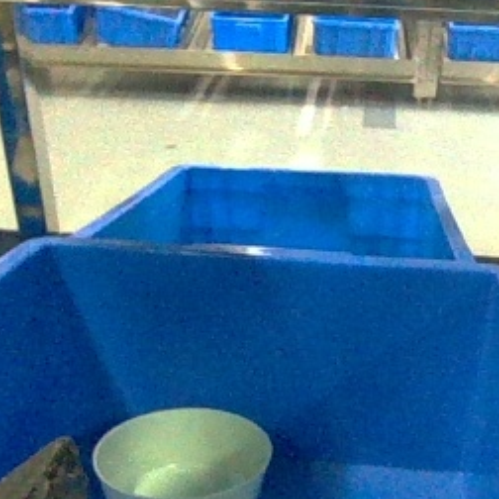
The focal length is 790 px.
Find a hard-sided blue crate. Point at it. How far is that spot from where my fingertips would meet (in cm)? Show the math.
Where the fingertips would meet: at (415, 469), depth ≈ 10.1 cm
Hard-sided blue crate: at (363, 214), depth ≈ 100.3 cm
Forward = object depth - fingertip depth = 100.3 - 10.1 = 90.2 cm
Right of the fingertips ≈ 1.4 cm
Down from the fingertips ≈ -11.9 cm
Straight-line distance = √(forward² + right² + down²) = √(90.2² + 1.4² + (-11.9)²) = 91.0 cm
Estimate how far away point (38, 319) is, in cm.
55.7
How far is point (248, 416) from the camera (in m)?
0.61
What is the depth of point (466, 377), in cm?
58.9
